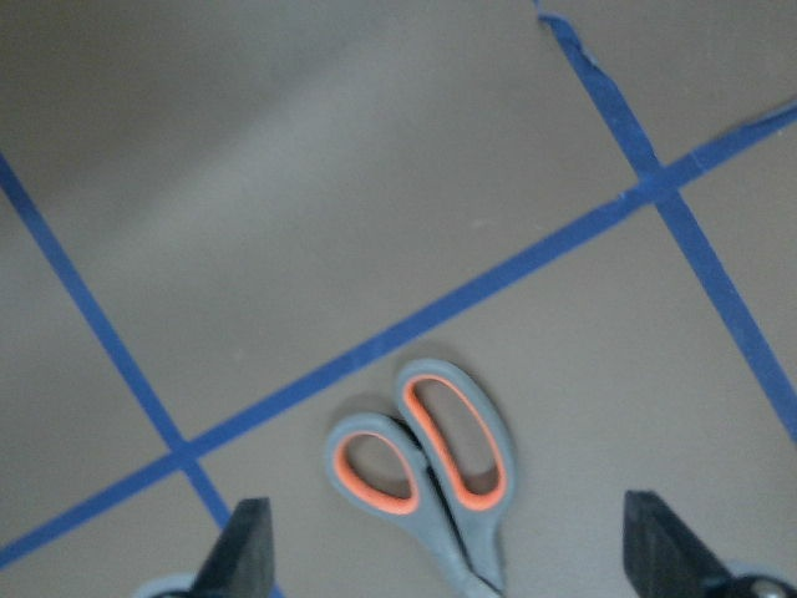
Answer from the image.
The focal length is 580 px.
The planar move that aligns the end effector with the scissors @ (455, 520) is one centimetre to the right and five centimetres down.
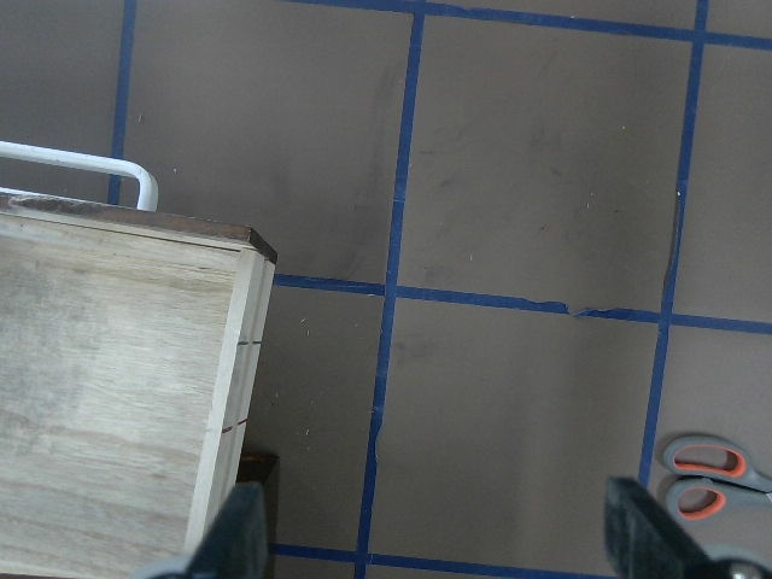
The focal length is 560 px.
The planar move that aligns the end effector with the white bar handle is twenty-five centimetres to the left and thirteen centimetres up.
